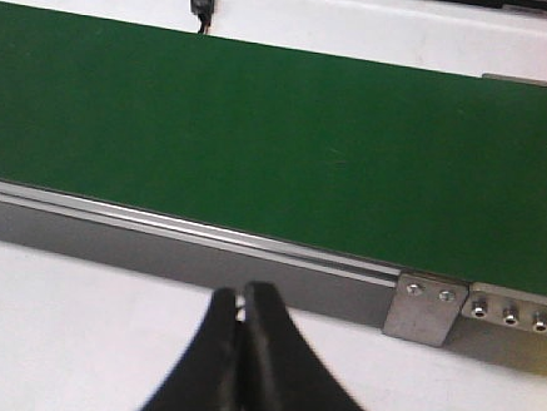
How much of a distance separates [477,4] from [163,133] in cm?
33.4

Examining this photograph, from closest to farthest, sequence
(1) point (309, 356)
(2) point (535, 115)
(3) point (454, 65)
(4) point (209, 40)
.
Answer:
(1) point (309, 356) < (2) point (535, 115) < (4) point (209, 40) < (3) point (454, 65)

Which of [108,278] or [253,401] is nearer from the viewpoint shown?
[253,401]

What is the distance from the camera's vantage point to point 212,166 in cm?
34.9

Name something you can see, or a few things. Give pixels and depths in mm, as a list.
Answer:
- small black connector (202, 6): 527 mm

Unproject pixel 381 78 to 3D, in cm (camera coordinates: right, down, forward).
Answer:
(6.8, -8.1, 39.1)

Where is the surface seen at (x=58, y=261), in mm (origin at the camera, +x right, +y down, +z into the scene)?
(-138, 36, 393)

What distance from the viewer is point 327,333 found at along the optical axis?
1.207 ft

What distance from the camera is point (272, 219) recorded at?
329 millimetres

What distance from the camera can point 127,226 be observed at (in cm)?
34.1

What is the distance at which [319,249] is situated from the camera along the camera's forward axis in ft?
1.052

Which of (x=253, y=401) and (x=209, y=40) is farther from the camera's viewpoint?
(x=209, y=40)

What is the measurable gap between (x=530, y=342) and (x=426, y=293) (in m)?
0.089

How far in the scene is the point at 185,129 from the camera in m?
0.365

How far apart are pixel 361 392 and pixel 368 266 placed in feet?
0.254

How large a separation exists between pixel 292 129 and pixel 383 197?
69 mm

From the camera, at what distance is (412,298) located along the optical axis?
0.326 meters

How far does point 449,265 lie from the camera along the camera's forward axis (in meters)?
0.315
